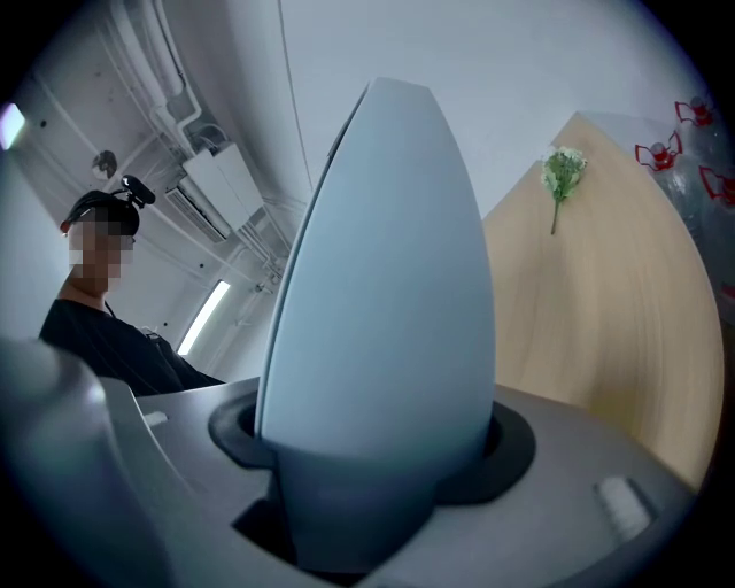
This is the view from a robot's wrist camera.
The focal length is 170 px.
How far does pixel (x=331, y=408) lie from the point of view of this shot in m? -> Roughly 0.06 meters.
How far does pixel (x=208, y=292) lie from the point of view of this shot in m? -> Roughly 2.22 meters.
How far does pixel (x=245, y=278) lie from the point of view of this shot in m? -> Roughly 2.84 meters.
